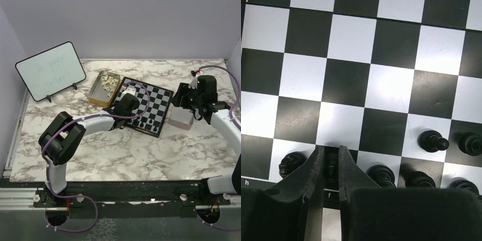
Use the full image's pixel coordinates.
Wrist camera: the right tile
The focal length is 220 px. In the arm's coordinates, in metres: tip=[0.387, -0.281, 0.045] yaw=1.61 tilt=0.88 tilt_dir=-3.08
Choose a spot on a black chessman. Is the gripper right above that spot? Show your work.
Black chessman: at (331, 168)
Where the gripper would land: (333, 149)
Error right in the picture ≈ 0.001 m
Error up in the picture ≈ -0.011 m
Picture right, in the arm's axes = (cos(yaw), sin(yaw)) = (cos(1.61), sin(1.61)) = (-0.039, 0.999)
Picture up, in the arm's axes = (-sin(yaw), cos(yaw)) = (-0.999, -0.039)
Move = error right * picture right + error up * picture up = 0.001 * (-0.039, 0.999) + (-0.011) * (-0.999, -0.039) = (0.011, 0.001) m
Goal = tip + move = (0.387, -0.281) + (0.011, 0.001) = (0.398, -0.280) m
Length of the move = sqrt(0.011^2 + 0.001^2) = 0.011 m
Lined up (within 0.02 m)? 0.011 < 0.02, so yes
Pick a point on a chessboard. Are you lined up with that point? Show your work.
Chessboard: at (389, 95)
Where the gripper would land: (333, 149)
Error right in the picture ≈ 0.041 m
Error up in the picture ≈ 0.038 m
Picture right, in the arm's axes = (cos(yaw), sin(yaw)) = (cos(1.61), sin(1.61)) = (-0.039, 0.999)
Picture up, in the arm's axes = (-sin(yaw), cos(yaw)) = (-0.999, -0.039)
Move = error right * picture right + error up * picture up = 0.041 * (-0.039, 0.999) + 0.038 * (-0.999, -0.039) = (-0.040, 0.039) m
Goal = tip + move = (0.387, -0.281) + (-0.040, 0.039) = (0.347, -0.242) m
Length of the move = sqrt((-0.040)^2 + 0.039^2) = 0.056 m
Lined up (within 0.02 m)? 0.056 >= 0.02, so no
